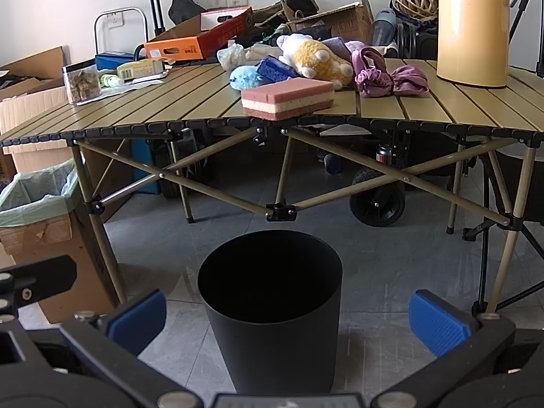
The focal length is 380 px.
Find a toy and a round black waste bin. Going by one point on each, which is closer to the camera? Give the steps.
Toy: pixel (308, 56), depth ≈ 52.1 cm
Round black waste bin: pixel (269, 287), depth ≈ 68.1 cm
Depths: 52.1 < 68.1
Closer to the camera: toy
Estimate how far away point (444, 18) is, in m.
0.576
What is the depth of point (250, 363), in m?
0.510
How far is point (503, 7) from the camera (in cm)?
51.0
